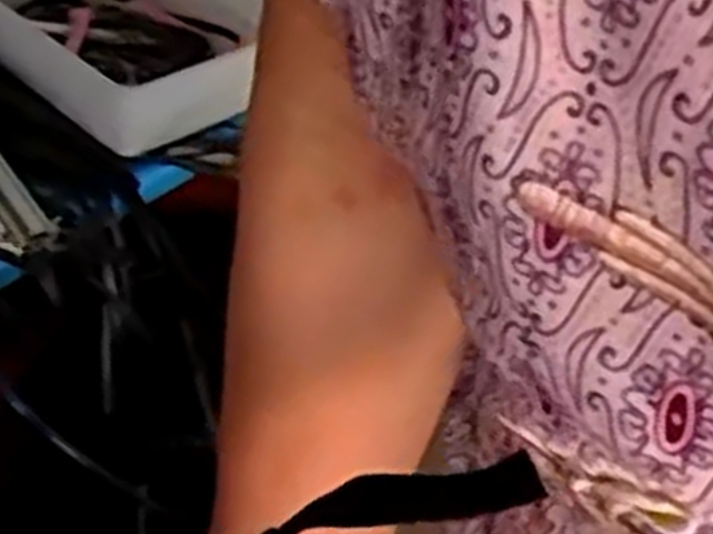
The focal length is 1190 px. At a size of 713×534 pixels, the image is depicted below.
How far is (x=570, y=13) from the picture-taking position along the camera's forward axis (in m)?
0.16

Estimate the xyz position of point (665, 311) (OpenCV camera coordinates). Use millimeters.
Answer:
(42, 6, 168)

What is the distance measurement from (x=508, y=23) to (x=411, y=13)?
45 millimetres

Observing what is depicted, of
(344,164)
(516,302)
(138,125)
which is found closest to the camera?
(516,302)

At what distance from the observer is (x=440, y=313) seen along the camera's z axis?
0.36 metres

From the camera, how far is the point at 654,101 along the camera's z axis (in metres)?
0.15

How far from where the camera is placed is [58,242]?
3.043 ft

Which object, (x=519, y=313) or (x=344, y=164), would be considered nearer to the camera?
(x=519, y=313)

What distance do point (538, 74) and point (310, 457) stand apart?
0.22m

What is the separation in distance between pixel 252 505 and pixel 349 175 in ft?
0.36

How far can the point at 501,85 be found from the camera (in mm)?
169

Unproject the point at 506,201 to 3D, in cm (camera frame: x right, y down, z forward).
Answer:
(2.2, -1.0, 17.7)

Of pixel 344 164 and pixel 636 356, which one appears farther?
pixel 344 164

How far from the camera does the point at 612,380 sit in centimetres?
17.9

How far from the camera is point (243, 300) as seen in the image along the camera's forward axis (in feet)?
1.21

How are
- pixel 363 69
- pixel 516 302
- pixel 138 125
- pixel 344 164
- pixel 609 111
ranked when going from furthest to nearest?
pixel 138 125, pixel 344 164, pixel 363 69, pixel 516 302, pixel 609 111

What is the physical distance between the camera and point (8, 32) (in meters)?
1.04

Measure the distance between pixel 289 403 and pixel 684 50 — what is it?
0.23 meters

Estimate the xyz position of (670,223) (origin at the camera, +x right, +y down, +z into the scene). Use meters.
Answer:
(0.041, -0.006, 0.162)

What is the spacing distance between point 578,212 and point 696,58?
0.03 m

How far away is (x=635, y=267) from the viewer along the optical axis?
168mm
